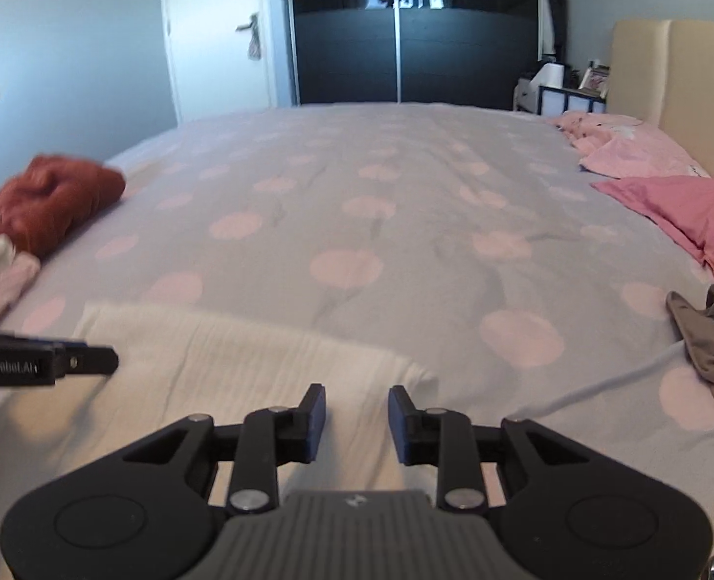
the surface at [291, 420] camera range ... 0.1m.
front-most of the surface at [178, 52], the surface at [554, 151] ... The surface at [554, 151].
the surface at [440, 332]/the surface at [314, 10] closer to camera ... The surface at [440, 332].
